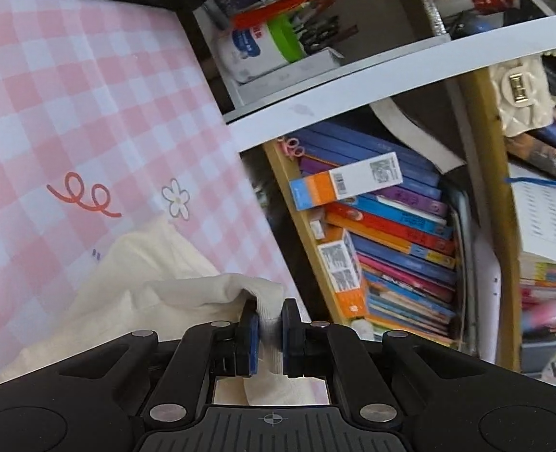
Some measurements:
[INFO] viewer distance to the spot at (521, 158): 42.8 centimeters.
[INFO] the spot at (70, 419)/the spot at (470, 330) closer to camera: The spot at (70, 419).
[INFO] sensor-to-spot at (329, 277) distance: 53.0 centimeters.
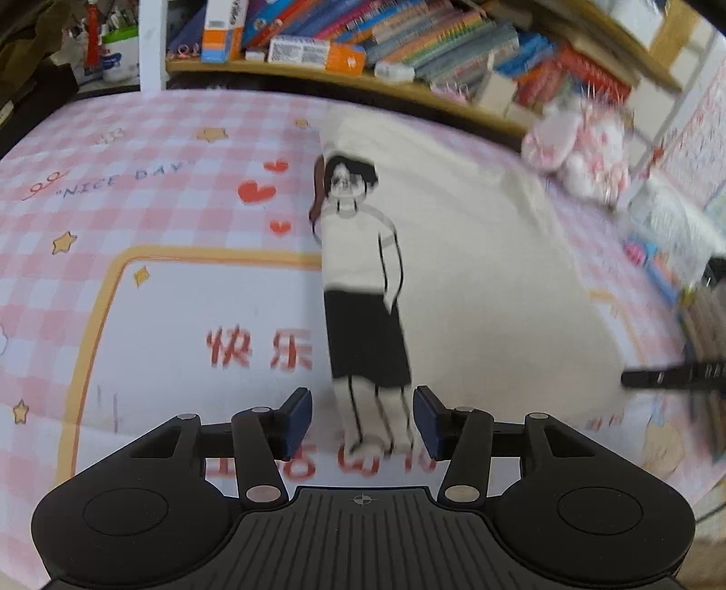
[INFO] viewer distance to the spot at (356, 296): 21.0 centimeters.
[INFO] the spot at (453, 301)/the spot at (563, 119) closer to camera: The spot at (453, 301).
[INFO] sensor-to-spot at (331, 346) distance: 18.7 centimeters.
